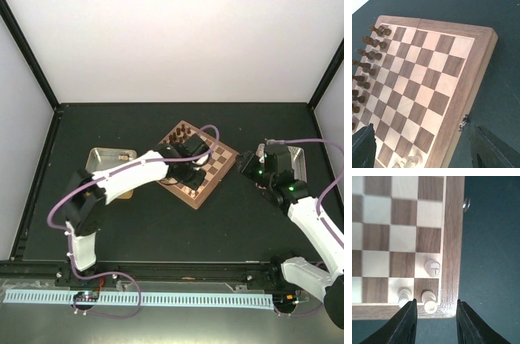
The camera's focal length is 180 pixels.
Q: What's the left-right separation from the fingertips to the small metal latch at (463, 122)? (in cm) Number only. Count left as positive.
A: -6.1
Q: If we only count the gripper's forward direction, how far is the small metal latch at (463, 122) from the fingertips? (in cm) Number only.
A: 13.3
